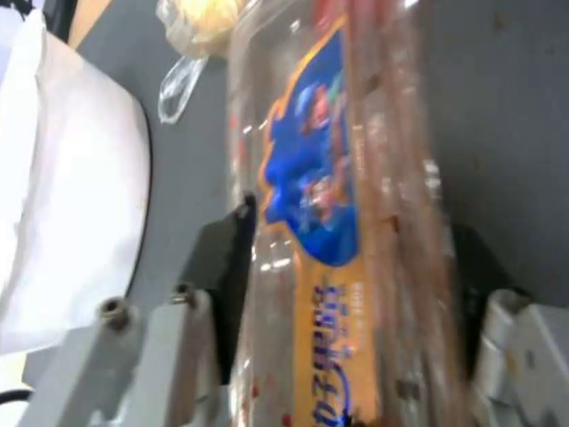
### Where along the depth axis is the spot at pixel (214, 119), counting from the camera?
Approximately 236 mm.

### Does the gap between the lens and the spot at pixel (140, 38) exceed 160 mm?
Yes.

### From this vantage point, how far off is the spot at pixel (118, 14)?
Approximately 416 mm.

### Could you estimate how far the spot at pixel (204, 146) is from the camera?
Approximately 240 mm.

